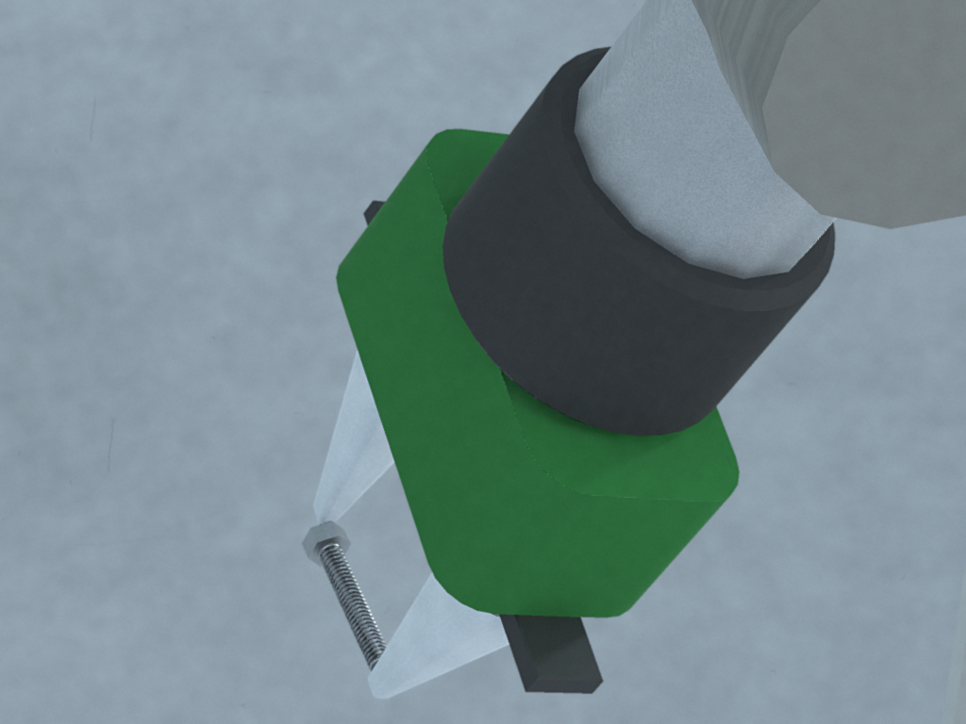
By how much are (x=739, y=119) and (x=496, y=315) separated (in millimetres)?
77

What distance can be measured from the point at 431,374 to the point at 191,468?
1.844 metres

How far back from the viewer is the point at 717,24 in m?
0.779

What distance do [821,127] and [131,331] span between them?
2058 mm

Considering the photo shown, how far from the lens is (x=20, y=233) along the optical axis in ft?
9.432

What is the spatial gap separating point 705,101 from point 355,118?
218.0 centimetres

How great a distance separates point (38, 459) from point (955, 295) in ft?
2.149

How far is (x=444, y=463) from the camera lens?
86.9cm

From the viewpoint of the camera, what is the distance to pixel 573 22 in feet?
10.035

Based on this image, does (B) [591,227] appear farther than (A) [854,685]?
No

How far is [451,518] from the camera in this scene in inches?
34.06

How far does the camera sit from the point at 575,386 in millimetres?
844

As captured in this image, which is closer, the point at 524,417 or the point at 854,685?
the point at 524,417

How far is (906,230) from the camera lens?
2896mm

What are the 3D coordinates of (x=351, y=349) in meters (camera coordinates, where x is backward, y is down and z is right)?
(-2.796, -0.009, -0.091)

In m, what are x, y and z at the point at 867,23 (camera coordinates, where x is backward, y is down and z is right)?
(-0.755, -0.063, 0.072)

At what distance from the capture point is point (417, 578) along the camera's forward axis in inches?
103.97

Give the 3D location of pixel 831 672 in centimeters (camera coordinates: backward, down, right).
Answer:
(-258.8, 19.9, 22.3)

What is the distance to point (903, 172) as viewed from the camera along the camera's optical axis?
0.785 metres

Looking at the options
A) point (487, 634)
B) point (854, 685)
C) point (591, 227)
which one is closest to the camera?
point (591, 227)

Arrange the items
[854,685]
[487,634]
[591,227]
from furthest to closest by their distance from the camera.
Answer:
[854,685]
[487,634]
[591,227]

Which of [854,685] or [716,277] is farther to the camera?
[854,685]

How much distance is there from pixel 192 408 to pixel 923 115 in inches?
78.60
